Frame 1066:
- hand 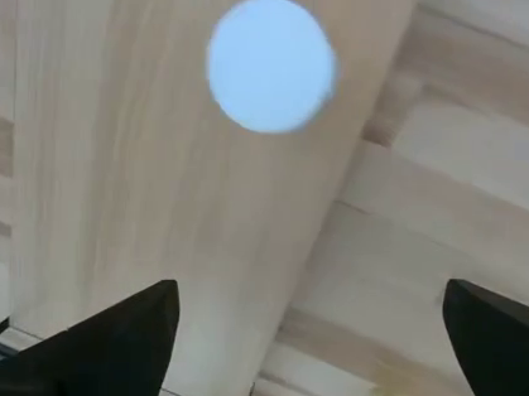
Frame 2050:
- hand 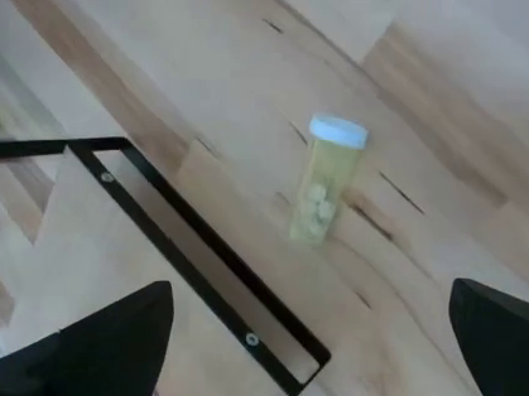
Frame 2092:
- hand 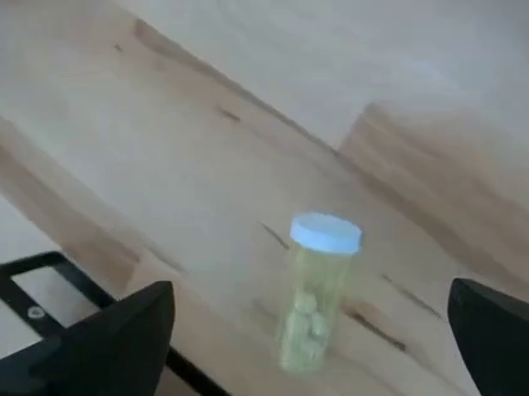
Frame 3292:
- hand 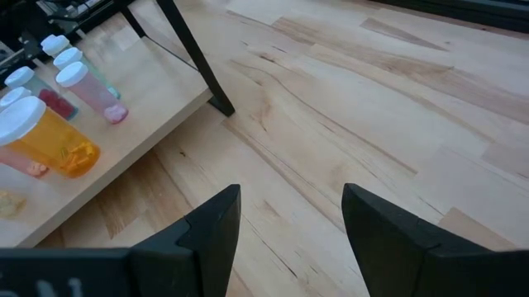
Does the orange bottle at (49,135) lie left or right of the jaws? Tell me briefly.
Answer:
Left.
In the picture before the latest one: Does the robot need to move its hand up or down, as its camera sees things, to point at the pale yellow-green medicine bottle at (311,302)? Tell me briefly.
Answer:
Down in the wrist-cam view.
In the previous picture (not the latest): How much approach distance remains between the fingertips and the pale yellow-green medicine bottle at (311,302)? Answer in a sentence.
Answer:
The pale yellow-green medicine bottle at (311,302) is 0.061 meters ahead.
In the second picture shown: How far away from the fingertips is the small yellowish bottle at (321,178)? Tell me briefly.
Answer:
Close to 0.118 meters.
